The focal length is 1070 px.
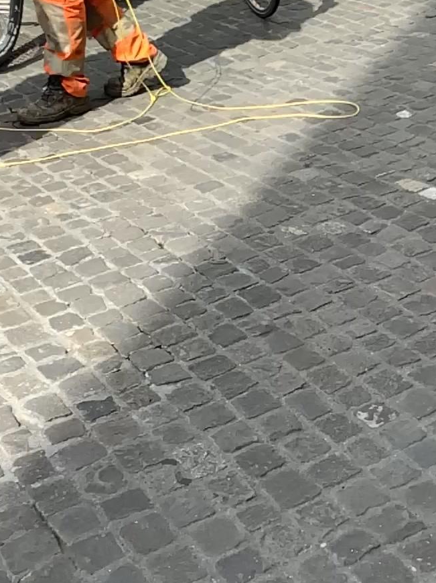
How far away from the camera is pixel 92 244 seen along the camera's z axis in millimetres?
3312

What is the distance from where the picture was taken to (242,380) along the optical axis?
2584 millimetres

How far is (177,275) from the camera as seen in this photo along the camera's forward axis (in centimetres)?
309

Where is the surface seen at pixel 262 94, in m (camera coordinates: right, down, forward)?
(0.19, -0.82, 4.47)

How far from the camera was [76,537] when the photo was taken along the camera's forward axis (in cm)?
214

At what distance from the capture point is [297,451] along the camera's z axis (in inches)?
91.8

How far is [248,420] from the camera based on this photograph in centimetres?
244

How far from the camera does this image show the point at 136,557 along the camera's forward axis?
81.8 inches

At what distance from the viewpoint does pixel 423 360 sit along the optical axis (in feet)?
8.55

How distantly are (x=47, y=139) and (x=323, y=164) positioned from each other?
3.72ft

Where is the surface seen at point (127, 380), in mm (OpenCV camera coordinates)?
(-221, 218, 2615)

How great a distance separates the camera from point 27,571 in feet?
6.75

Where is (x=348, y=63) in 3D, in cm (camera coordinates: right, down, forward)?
(58, -101, 475)
